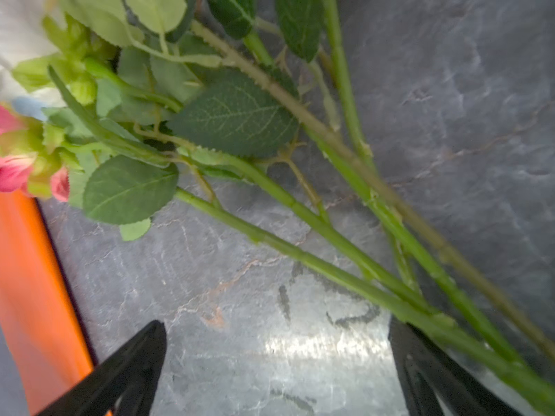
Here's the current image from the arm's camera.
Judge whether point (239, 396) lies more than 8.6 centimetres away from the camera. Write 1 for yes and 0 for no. 1
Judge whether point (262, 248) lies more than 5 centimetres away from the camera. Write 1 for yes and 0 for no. 1
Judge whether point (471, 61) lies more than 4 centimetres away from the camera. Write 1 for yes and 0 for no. 1
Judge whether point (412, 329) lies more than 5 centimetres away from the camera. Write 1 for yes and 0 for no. 1
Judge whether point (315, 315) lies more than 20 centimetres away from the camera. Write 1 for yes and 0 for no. 0
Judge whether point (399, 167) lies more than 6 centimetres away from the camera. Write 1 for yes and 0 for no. 1
